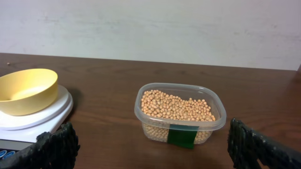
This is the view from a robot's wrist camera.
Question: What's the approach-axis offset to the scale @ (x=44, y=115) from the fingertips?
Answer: 6.5 in

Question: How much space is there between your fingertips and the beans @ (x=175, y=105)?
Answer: 8.5 in

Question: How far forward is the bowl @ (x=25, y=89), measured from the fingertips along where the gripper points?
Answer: 9.0 in

